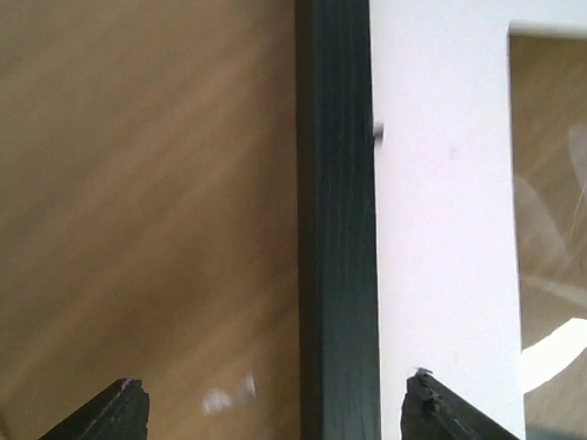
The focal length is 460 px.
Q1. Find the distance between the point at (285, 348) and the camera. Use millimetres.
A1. 150 millimetres

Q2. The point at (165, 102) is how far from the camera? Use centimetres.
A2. 15.3 centimetres

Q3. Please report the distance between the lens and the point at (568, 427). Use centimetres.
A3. 16.5 centimetres

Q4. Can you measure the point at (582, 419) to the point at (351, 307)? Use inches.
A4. 4.2 inches

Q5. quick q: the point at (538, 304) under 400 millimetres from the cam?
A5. yes

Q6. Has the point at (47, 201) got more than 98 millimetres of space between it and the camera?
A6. yes

